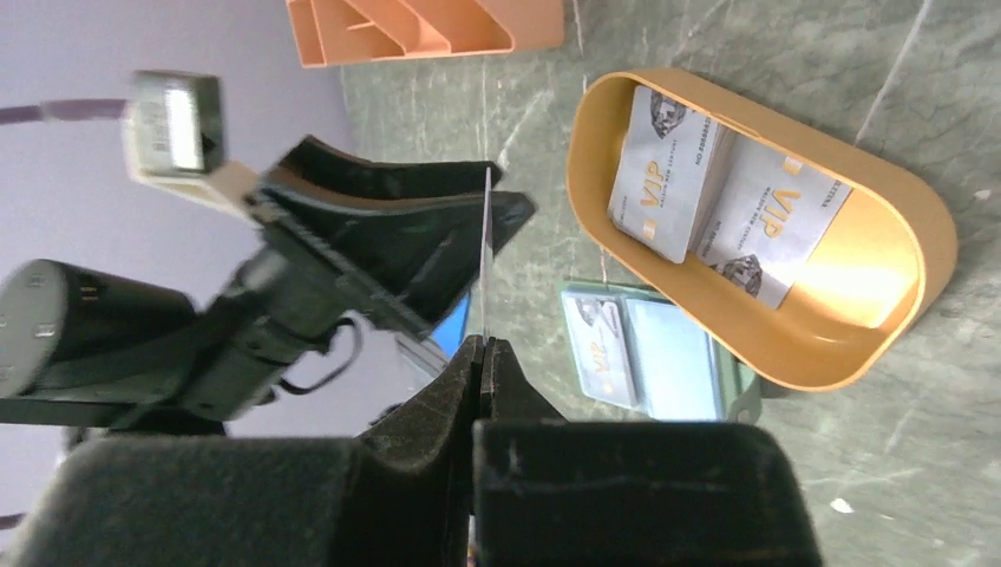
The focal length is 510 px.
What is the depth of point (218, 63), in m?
0.661
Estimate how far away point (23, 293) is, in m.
0.210
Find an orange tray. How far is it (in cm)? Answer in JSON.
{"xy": [811, 343], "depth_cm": 25.5}
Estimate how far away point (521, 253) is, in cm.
47.2
